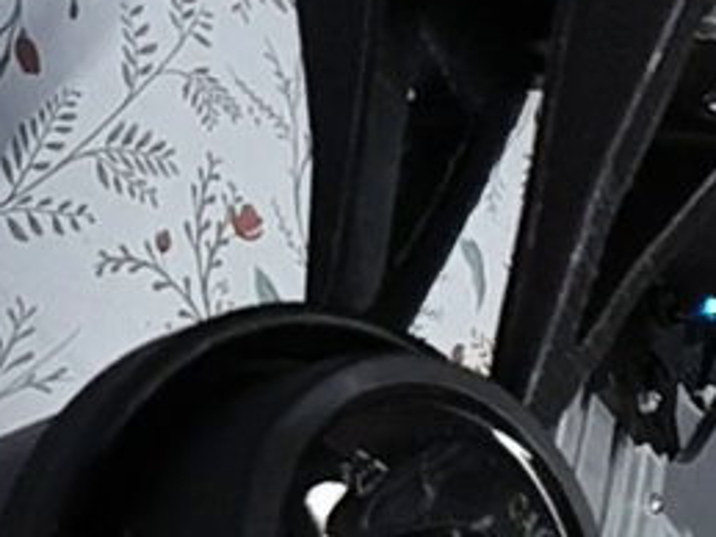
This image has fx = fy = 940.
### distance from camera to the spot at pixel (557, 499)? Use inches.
4.7

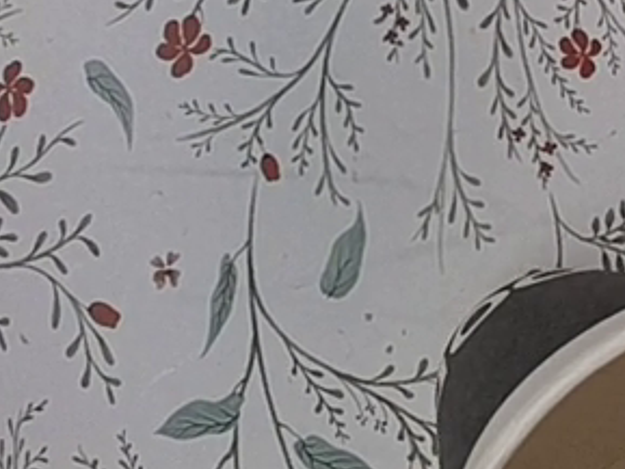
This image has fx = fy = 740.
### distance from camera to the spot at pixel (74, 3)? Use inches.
9.0

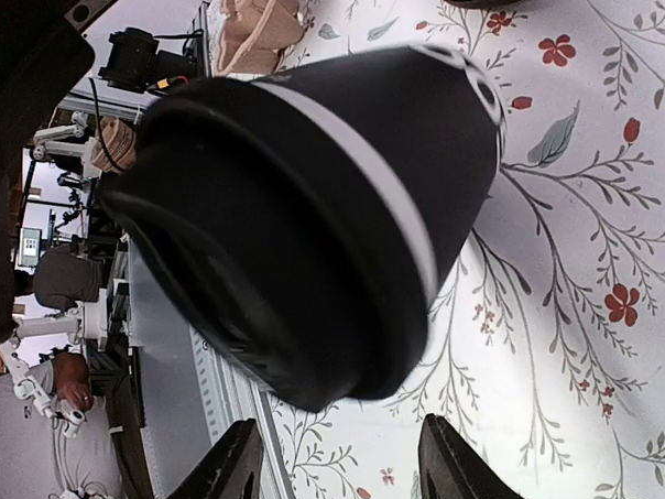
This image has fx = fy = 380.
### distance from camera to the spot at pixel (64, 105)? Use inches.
25.4

